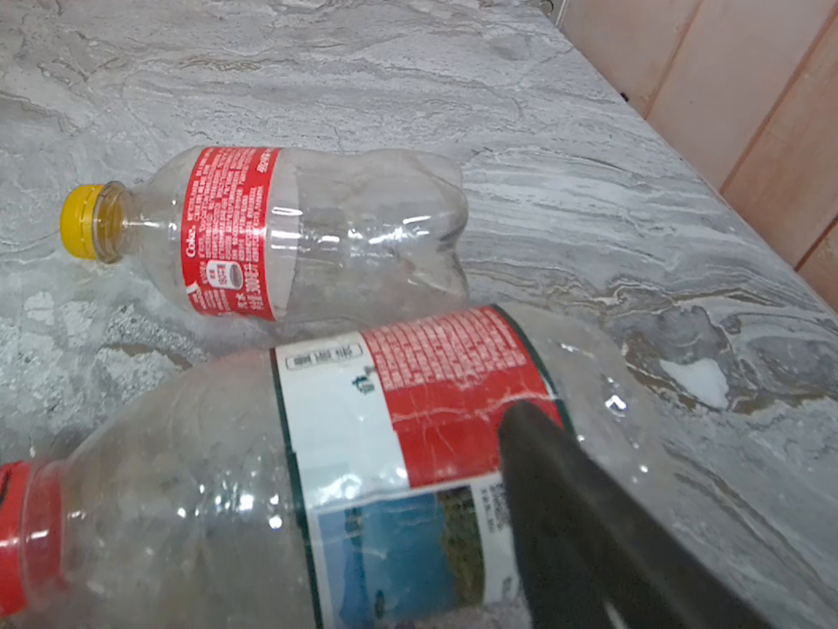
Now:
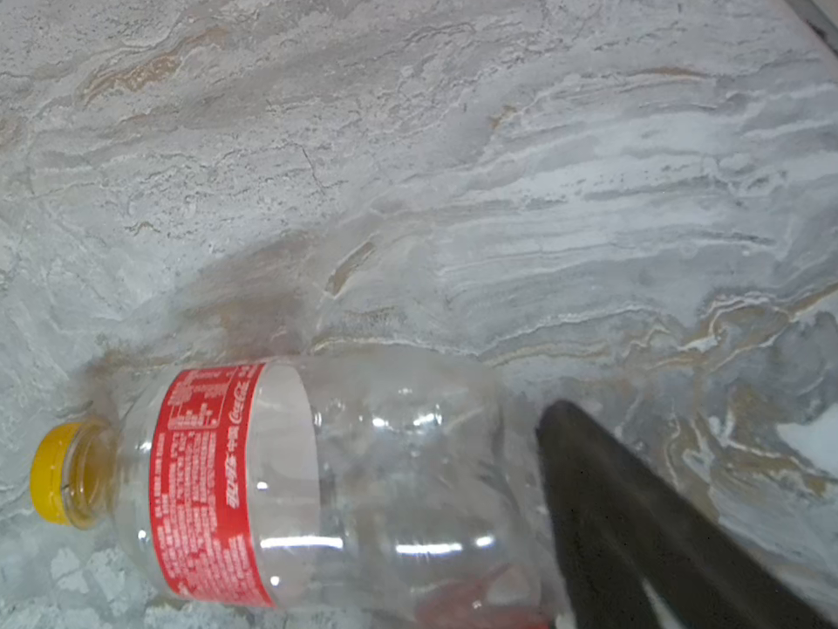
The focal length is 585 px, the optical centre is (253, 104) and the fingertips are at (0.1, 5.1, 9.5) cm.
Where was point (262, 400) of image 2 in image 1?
[284, 164]
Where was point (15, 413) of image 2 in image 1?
[44, 202]
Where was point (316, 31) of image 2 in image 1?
[362, 80]
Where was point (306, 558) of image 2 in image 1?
[302, 252]
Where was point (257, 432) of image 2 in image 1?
[279, 168]
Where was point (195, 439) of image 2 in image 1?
[228, 175]
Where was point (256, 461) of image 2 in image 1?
[277, 191]
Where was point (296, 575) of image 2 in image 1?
[290, 263]
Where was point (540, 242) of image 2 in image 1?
[496, 217]
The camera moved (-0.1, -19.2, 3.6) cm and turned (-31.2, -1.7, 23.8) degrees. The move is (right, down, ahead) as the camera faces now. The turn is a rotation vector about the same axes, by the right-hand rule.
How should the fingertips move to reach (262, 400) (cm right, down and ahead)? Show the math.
In image 1: (284, 164)
Lens distortion: small
Corrected for the turn = (284, 164) rotated by (31.2, 1.7, -23.8) degrees = (258, -188)
Parallax in y = -188 - 400 = -588 px
Pixels from centre = -188 - 104 = -292 px
Depth = (focal length * move down - pixels from centre * move ahead) / parallax = (585 * (-19.2) - (-292) * 3.6) / (-588) = (-11232 - (-1051.2)) / (-588) = -10180.8 / (-588) = 17.3 cm
Right of the camera ≈ 0.3 cm
Down from the camera ≈ 8.2 cm
From the fingertips = (right, down, depth) - fingertips = (0.3, 8.2, 17.3) - (0.1, 5.1, 9.5) = (0.2, 3.1, 7.8) cm
If I closed now, would that point be between the fingertips? no
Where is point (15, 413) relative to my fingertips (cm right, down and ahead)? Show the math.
In image 1: (44, 202)
Lens distortion: small
Corrected for the turn = (44, 202) rotated by (31.2, 1.7, -23.8) degrees = (50, -41)
Parallax in y = -41 - 413 = -454 px
Pixels from centre = -41 - 104 = -145 px
Depth = (focal length * move down - pixels from centre * move ahead) / parallax = (585 * (-19.2) - (-145) * 3.6) / (-454) = (-11232 - (-522)) / (-454) = -10710 / (-454) = 23.6 cm
Right of the camera ≈ -9.6 cm
Down from the camera ≈ 11.6 cm
From the fingertips = (right, down, depth) - fingertips = (-9.6, 11.6, 23.6) - (0.1, 5.1, 9.5) = (-9.7, 6.5, 14.1) cm
If I closed now, would that point be between the fingertips? no
